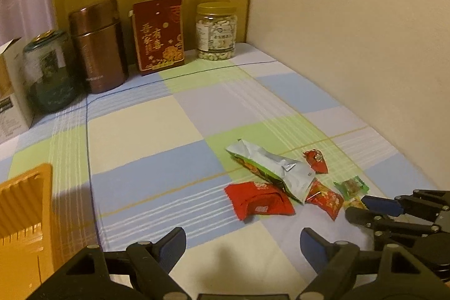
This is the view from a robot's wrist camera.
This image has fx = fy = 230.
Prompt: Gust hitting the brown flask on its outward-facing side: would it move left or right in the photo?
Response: Right

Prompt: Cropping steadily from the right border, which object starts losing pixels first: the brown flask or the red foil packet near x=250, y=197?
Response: The red foil packet

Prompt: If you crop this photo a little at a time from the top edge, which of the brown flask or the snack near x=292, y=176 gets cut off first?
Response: The brown flask

